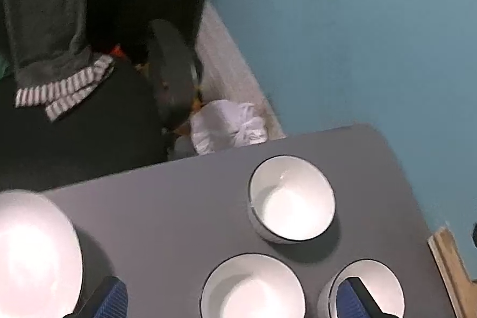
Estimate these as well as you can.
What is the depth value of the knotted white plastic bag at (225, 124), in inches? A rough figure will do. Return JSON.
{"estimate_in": 34}
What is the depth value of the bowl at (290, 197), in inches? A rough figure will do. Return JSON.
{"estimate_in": 17}
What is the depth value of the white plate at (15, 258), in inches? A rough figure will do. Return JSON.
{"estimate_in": 12}
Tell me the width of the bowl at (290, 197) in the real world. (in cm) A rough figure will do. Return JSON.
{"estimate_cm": 11}
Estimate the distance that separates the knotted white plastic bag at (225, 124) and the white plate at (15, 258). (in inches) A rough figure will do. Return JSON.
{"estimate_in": 26}
